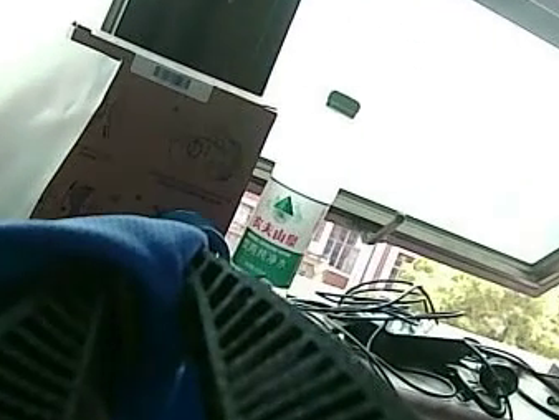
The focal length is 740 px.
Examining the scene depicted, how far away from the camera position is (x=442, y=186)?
1134mm

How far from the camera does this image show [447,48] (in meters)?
0.962

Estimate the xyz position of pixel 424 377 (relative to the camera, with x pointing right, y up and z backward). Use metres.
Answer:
(0.142, -0.165, -0.777)

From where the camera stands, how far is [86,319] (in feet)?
0.355

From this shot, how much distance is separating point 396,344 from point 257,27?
35.4 cm

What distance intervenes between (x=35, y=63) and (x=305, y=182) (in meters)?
0.262

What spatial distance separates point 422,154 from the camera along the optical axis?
1.076m

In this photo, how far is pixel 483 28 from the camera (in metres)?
0.956

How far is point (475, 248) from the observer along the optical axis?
4.074 feet

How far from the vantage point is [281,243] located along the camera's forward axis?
2.244 ft

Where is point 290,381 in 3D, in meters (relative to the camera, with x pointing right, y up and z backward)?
(0.001, -0.021, -0.097)

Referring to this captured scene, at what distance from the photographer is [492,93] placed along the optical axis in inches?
40.61

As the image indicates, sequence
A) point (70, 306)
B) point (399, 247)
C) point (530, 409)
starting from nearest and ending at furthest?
point (70, 306)
point (530, 409)
point (399, 247)

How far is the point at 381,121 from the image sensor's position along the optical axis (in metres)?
1.011

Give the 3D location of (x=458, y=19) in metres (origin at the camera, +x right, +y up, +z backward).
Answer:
(0.224, 0.239, -0.937)

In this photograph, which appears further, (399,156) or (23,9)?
(399,156)

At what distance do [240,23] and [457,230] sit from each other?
69.5cm

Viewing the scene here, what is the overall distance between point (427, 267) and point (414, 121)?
0.312m

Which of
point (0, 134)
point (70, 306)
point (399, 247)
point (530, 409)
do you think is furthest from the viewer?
point (399, 247)

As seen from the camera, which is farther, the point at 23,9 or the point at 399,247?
the point at 399,247

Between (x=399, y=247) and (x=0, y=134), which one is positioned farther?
(x=399, y=247)

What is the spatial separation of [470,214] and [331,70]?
39.7 centimetres

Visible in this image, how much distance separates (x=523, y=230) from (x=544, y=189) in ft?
0.294
